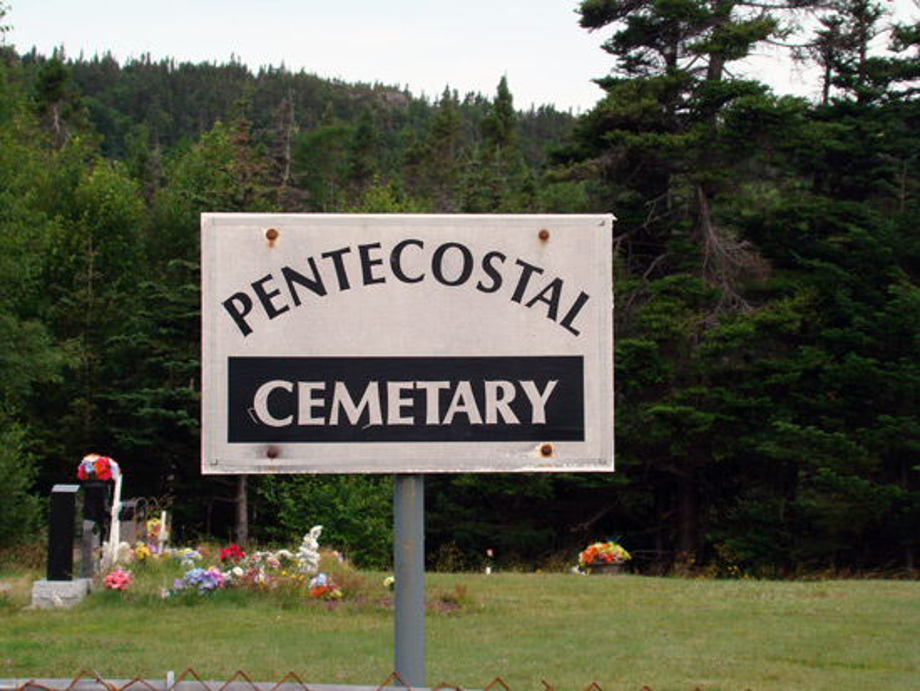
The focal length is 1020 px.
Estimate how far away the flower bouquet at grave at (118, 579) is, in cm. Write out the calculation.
Edges: (102, 579), (131, 579)
Actual size: about 35.9 cm
Size in the image = 131 - 102 = 29 px
Depth = focal length * actual size / size in the image = 1020 * 35.9 / 29 = 1262.7 cm
